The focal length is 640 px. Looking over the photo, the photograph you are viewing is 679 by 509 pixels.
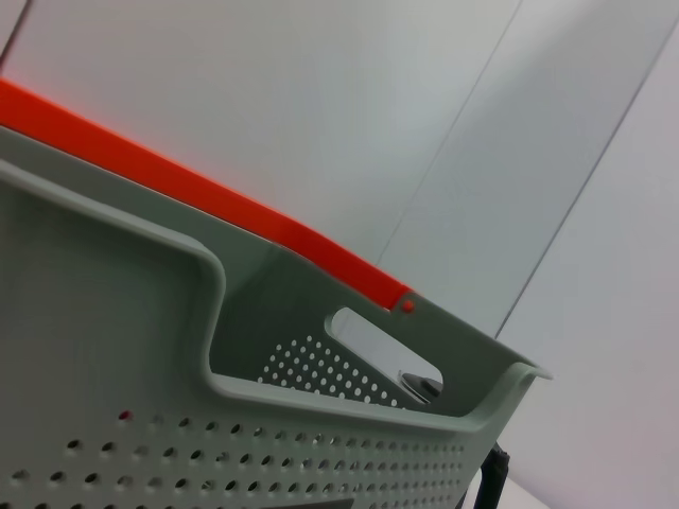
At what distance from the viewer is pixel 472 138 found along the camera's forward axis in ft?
2.23

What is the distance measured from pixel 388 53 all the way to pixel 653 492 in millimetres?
642

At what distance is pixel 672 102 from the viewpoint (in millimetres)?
868

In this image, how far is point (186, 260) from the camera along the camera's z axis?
0.16 meters

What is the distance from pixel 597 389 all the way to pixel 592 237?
207 millimetres

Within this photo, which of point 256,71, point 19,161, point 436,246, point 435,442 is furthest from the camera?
point 436,246

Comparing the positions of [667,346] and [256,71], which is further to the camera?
[667,346]

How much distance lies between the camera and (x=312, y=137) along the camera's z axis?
0.53 meters

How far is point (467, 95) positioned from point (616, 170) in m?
0.36

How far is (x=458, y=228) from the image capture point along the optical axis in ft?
2.43

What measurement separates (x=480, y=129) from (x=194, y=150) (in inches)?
13.46

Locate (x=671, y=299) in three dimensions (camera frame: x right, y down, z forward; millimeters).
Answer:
(432, 53, 833)

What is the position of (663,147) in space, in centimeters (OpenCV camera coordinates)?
(43.8, -14.7, 86.5)

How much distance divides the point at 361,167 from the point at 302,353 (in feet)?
0.60

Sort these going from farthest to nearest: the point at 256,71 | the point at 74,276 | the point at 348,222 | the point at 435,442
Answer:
the point at 348,222
the point at 256,71
the point at 435,442
the point at 74,276

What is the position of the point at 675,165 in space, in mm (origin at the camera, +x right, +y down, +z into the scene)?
(448, -121, 853)

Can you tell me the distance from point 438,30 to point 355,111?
108 millimetres

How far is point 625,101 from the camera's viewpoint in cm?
88.1

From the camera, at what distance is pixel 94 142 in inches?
15.77

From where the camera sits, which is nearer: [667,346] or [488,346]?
[488,346]

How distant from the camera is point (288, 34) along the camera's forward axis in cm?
46.6

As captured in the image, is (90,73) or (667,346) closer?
(90,73)

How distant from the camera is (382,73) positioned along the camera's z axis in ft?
1.79
